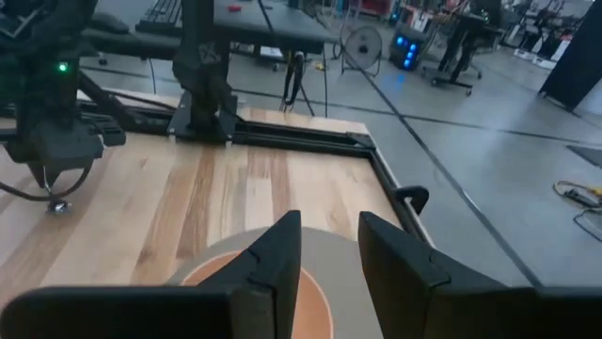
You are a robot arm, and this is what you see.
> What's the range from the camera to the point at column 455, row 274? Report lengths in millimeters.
63
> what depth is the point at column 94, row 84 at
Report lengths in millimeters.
540
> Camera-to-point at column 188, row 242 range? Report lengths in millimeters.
412
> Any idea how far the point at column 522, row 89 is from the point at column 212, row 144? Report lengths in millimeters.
6253
